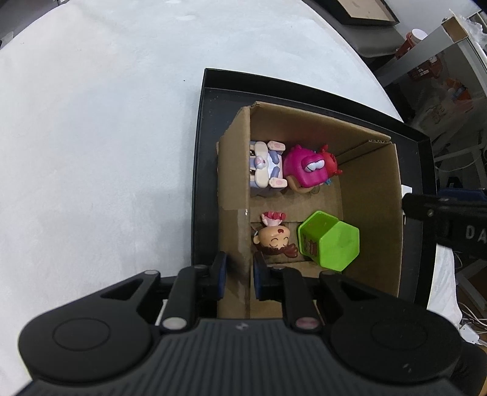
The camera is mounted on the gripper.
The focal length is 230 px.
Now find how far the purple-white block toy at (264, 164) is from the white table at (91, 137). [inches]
7.6 inches
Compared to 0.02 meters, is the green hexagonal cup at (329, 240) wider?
yes
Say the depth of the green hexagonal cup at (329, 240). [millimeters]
193 millimeters
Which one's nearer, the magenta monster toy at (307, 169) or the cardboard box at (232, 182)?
the cardboard box
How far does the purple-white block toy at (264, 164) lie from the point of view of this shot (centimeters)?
19.3 centimeters
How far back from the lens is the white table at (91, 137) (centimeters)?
20.6 centimeters
